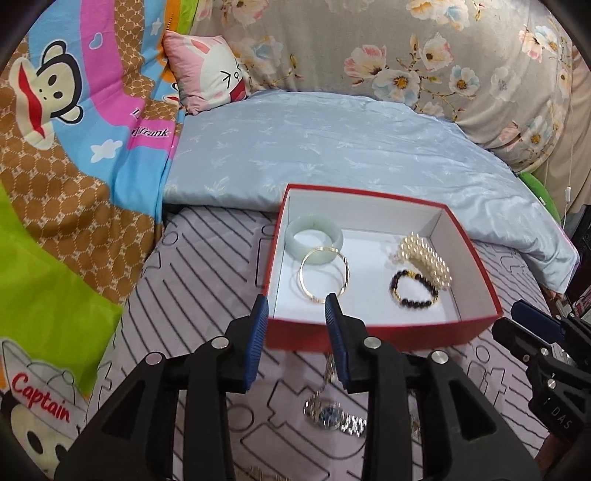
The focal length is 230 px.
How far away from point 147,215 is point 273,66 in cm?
87.0

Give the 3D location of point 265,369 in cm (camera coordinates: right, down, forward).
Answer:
(-2.7, 11.3, 17.5)

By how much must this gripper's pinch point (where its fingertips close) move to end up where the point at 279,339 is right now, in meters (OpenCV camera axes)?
(-0.013, 0.044, 0.039)

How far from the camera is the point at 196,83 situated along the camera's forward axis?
22.39 inches

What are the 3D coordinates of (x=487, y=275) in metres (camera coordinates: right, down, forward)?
(0.206, 0.038, 0.177)

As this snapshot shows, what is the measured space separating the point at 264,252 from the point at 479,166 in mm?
759

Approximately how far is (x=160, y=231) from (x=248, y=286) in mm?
184

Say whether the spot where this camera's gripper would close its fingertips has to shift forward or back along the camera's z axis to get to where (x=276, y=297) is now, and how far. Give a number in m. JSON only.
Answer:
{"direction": "forward", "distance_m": 0.101}

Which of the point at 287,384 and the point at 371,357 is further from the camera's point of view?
the point at 287,384

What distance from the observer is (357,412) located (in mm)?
148

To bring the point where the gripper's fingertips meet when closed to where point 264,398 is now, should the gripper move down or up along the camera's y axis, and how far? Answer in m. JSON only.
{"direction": "down", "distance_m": 0.098}

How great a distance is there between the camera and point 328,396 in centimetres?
16.0

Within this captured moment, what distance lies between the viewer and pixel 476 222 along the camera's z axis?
306 mm

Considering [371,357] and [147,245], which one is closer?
[371,357]

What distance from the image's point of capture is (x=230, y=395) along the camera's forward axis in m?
0.154

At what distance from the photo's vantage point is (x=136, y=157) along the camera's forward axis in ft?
1.029

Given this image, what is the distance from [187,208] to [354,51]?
90.6 cm

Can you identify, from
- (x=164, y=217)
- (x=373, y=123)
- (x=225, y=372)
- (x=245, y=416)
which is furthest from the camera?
(x=373, y=123)

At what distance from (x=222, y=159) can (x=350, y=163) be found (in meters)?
0.231

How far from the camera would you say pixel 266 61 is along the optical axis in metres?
0.753

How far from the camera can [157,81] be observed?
1.443 ft

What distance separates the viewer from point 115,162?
0.270m

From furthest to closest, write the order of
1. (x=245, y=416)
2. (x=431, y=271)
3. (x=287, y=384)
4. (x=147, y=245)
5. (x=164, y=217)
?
1. (x=164, y=217)
2. (x=147, y=245)
3. (x=431, y=271)
4. (x=287, y=384)
5. (x=245, y=416)

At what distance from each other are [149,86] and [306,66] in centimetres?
65.7

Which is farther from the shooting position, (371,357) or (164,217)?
(164,217)

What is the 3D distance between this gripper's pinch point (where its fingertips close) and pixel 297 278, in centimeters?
12.0

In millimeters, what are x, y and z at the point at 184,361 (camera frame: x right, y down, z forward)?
(-41, 45, 68)
